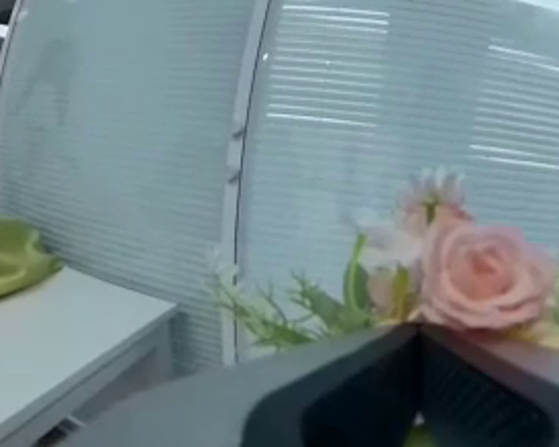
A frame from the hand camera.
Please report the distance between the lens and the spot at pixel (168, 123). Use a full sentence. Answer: The range from the camera to the spot at pixel (168, 123) is 0.766 m.
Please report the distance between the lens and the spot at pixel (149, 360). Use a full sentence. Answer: The range from the camera to the spot at pixel (149, 360) is 0.763 m.
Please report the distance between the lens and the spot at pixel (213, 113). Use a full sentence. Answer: The range from the camera to the spot at pixel (213, 113) is 0.723 m.
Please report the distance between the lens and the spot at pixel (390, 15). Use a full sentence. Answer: The range from the camera to the spot at pixel (390, 15) is 0.566 m.
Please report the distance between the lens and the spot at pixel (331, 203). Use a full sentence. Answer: The range from the camera to the spot at pixel (331, 203) is 0.681 m.
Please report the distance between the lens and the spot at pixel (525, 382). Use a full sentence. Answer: The range from the camera to the spot at pixel (525, 382) is 0.054 m.
